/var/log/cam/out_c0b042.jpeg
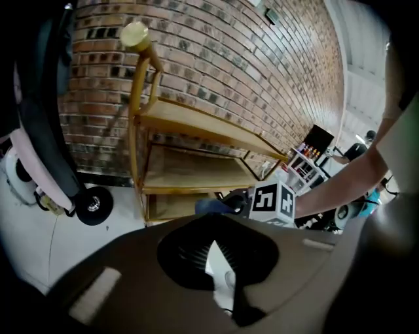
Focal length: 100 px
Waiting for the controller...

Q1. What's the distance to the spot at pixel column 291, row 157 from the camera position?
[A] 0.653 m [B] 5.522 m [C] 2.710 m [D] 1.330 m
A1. D

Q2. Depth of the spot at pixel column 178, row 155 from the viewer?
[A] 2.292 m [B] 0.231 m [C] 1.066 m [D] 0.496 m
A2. D

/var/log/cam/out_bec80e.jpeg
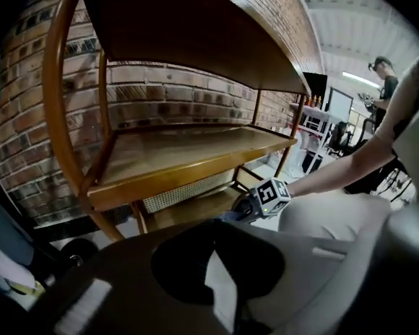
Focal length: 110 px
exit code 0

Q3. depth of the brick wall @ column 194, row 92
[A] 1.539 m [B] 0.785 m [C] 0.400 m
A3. C

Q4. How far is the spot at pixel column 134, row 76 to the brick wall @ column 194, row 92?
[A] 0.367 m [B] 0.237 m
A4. B

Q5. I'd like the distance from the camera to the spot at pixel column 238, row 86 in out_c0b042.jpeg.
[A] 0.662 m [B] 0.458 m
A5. B

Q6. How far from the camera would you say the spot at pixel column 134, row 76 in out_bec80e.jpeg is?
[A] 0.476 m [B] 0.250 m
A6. B

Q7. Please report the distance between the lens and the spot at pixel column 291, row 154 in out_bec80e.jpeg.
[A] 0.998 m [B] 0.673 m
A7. A

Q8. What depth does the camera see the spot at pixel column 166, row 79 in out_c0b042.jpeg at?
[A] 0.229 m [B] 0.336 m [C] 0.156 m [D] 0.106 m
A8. B

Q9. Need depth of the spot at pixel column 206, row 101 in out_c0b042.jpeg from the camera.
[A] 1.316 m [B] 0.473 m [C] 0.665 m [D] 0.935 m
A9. B

